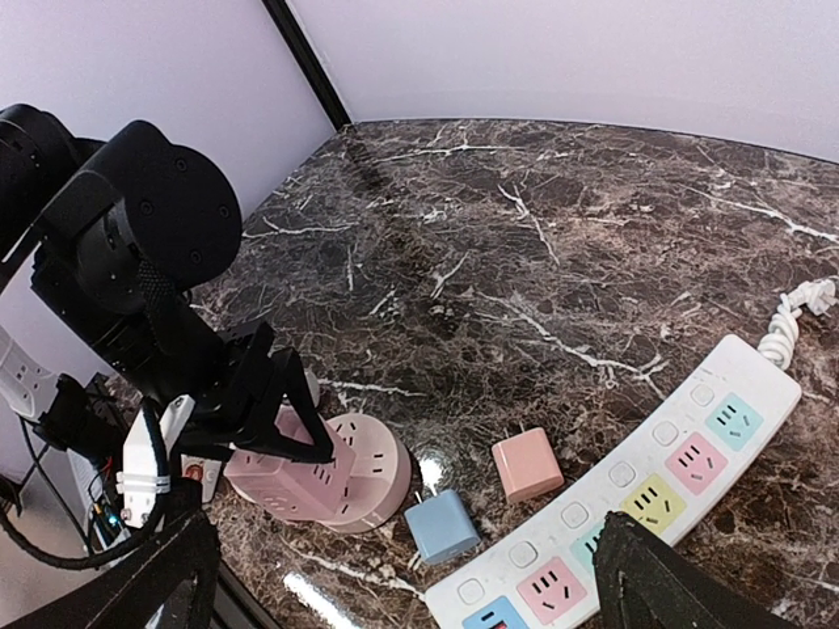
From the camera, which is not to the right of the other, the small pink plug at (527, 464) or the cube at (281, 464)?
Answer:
the cube
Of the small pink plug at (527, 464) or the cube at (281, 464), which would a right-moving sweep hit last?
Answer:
the small pink plug
